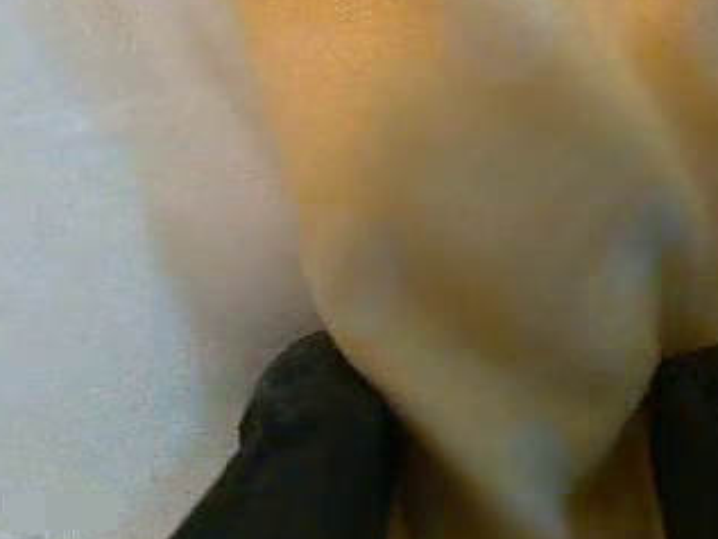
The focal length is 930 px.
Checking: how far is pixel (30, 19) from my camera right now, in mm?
Approx. 90 millimeters
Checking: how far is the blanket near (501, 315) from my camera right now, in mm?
Approx. 77 millimeters
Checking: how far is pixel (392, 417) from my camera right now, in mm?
Approx. 81 millimeters
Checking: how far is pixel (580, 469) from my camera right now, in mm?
Approx. 82 millimeters
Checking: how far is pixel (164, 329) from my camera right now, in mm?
Approx. 95 millimeters
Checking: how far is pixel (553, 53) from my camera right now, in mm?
Approx. 71 millimeters
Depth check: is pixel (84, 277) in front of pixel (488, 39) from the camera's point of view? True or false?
False
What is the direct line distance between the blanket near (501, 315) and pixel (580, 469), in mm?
Approx. 17 millimeters
